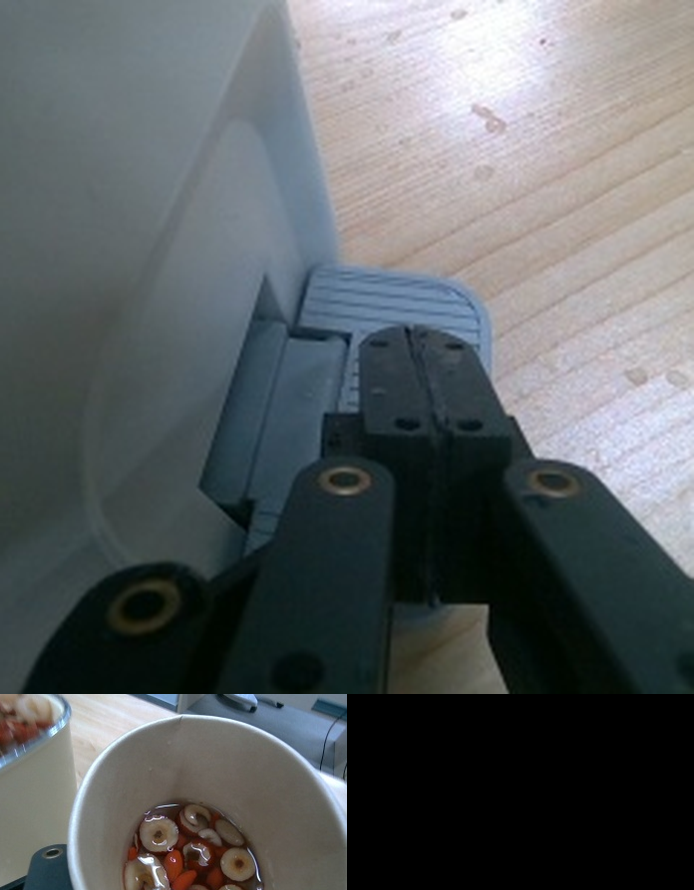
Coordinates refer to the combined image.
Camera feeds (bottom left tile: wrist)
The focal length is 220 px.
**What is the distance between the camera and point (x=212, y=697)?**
Somewhere near 74.6 inches.

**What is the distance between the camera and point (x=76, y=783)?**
Somewhere near 7.7 inches.

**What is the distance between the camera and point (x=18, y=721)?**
Somewhere near 6.4 inches.

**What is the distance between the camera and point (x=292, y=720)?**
Somewhere near 71.8 inches.

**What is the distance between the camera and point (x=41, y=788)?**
Somewhere near 5.8 inches.

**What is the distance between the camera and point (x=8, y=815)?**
Somewhere near 5.2 inches.

